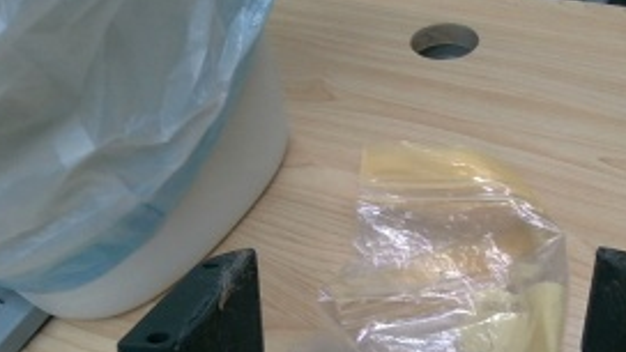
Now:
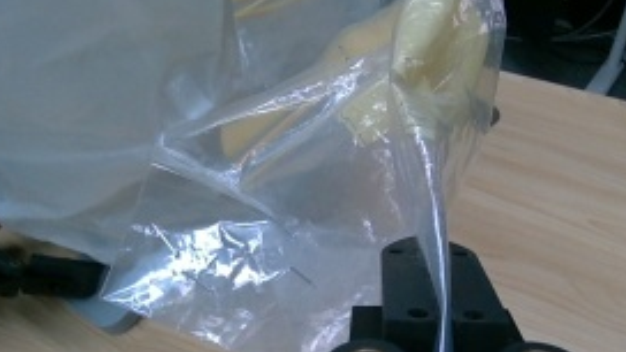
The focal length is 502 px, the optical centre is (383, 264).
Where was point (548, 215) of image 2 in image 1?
[549, 155]
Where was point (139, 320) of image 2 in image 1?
[29, 343]
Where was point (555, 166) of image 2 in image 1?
[552, 94]
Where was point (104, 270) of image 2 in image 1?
out of view
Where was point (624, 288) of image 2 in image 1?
out of view
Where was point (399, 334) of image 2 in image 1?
on the gripper
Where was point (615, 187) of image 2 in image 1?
out of view
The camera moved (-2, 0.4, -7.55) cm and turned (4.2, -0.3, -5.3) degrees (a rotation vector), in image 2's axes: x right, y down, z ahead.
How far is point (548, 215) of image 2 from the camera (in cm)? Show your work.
In image 1: (549, 155)
Lens distortion: small
Without the rotation = (549, 155) rotated by (-4.2, 0.3, 5.3) degrees = (557, 208)
Parallax in x = 557 - 548 = 9 px, too small to triangulate
Estimated depth ≈ 36.4 cm
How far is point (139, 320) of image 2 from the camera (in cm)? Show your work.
In image 1: (29, 343)
Lens distortion: small
Without the rotation = (29, 343) rotated by (-4.2, 0.3, 5.3) degrees = (21, 347)
Parallax in x = 21 - 139 = -118 px
Pixels from centre = 21 - 383 = -362 px
Depth = (focal length × move right - pixels from centre × move ahead) / parallax = (502 × (-2) - (-362) × (-7.55)) / (-118) = (-1004 - 2733.1) / (-118) = -3737.1 / (-118) = 31.7 cm
